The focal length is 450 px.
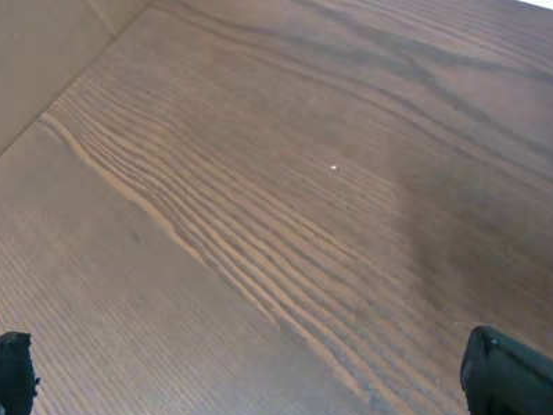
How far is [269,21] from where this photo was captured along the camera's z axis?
1.571 feet

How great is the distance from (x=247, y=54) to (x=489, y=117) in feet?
0.779

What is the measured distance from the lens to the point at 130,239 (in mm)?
398

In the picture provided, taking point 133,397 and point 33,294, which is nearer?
point 133,397

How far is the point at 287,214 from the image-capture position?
375 mm

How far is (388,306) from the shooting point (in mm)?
327

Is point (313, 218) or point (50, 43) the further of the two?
point (50, 43)

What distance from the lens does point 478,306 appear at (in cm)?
31.5

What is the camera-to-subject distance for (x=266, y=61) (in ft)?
1.492

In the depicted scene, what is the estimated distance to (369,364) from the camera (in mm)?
313

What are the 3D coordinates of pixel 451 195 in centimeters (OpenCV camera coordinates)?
(13.1, -1.0, 35.2)

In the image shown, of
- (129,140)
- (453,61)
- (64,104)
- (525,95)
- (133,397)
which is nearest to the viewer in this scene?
(133,397)

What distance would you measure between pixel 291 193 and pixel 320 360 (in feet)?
0.442

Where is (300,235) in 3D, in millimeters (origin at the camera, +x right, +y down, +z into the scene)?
(18, 22, 365)

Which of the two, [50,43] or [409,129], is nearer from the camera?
[409,129]

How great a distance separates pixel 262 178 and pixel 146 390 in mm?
195

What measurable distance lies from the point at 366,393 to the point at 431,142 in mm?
200

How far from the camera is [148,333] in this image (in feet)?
1.168

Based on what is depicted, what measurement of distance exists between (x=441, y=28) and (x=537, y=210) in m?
0.191

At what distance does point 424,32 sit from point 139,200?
308 millimetres

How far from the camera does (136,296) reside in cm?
37.3

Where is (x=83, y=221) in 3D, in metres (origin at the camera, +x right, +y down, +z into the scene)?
(-0.185, 0.013, 0.418)

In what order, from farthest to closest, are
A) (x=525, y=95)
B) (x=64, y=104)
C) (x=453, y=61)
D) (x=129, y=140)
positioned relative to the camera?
(x=64, y=104) → (x=129, y=140) → (x=453, y=61) → (x=525, y=95)
